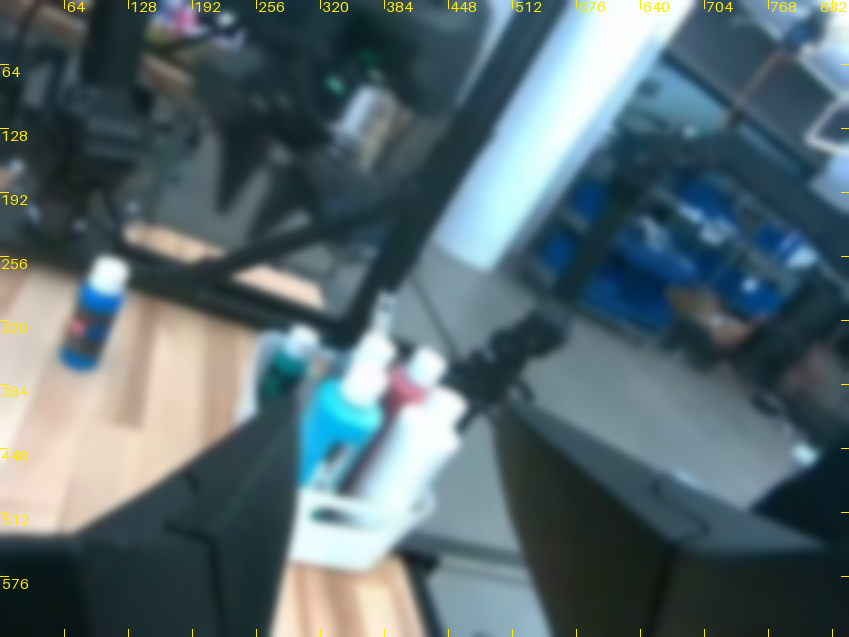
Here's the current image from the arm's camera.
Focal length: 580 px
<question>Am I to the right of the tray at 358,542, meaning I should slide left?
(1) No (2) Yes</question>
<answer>(2) Yes</answer>
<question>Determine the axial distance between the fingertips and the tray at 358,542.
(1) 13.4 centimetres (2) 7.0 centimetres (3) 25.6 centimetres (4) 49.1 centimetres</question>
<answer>(3) 25.6 centimetres</answer>
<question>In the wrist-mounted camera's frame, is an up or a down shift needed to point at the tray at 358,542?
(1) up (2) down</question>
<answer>(2) down</answer>
